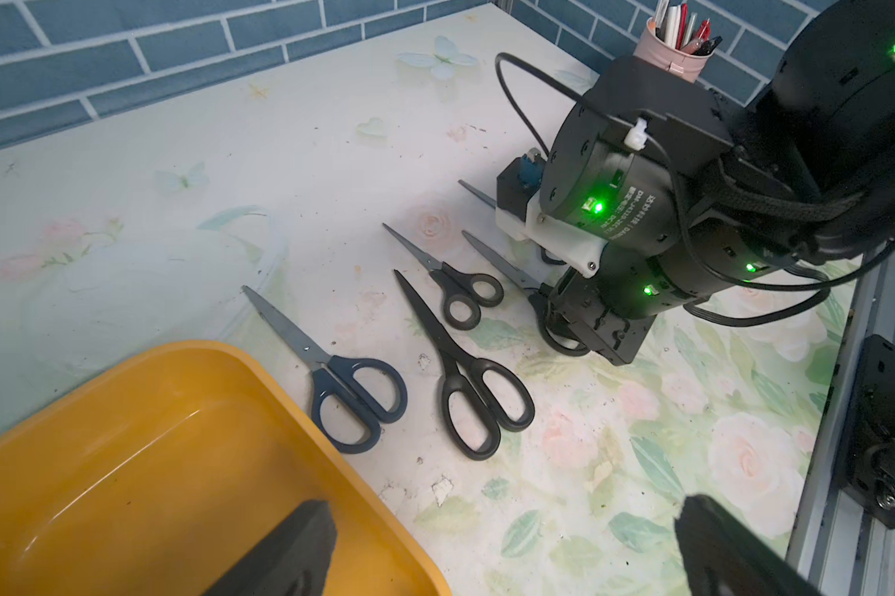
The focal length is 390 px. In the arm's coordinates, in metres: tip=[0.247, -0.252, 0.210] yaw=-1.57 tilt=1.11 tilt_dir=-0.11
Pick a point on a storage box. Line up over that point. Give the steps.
Storage box: at (111, 451)
Where the gripper would land: (440, 550)
Error right in the image ≈ -0.201 m
Error up in the image ≈ 0.044 m
Image right, in the arm's axes = (cos(yaw), sin(yaw)) = (cos(-1.57), sin(-1.57)) = (0.001, -1.000)
Image up, in the arm's axes = (-sin(yaw), cos(yaw)) = (1.000, 0.001)
Move = error right * image right + error up * image up = -0.201 * (0.001, -1.000) + 0.044 * (1.000, 0.001) = (0.044, 0.201) m
Goal = tip + move = (0.247, -0.252) + (0.044, 0.201) = (0.291, -0.051) m
Length of the move = sqrt(0.044^2 + 0.201^2) = 0.206 m
Already lined up (within 0.02 m)? 0.206 >= 0.02, so no
